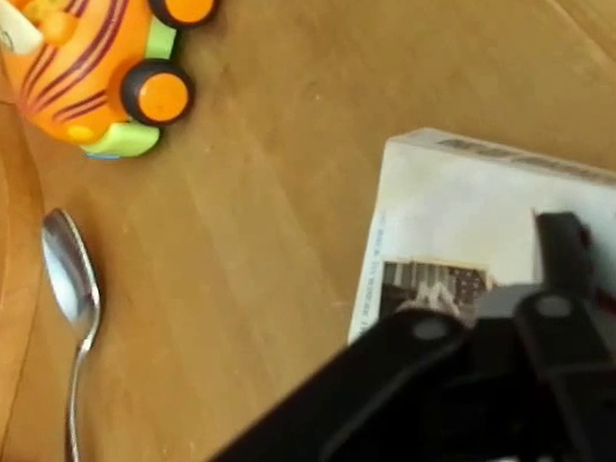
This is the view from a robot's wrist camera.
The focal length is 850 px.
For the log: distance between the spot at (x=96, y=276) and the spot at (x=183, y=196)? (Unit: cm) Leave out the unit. 8.3
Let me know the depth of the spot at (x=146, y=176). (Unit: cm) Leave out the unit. 41.8
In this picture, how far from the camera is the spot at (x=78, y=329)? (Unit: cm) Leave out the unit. 44.5
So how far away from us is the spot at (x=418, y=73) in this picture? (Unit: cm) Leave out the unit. 27.6
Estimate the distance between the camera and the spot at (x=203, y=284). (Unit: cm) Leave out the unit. 37.2
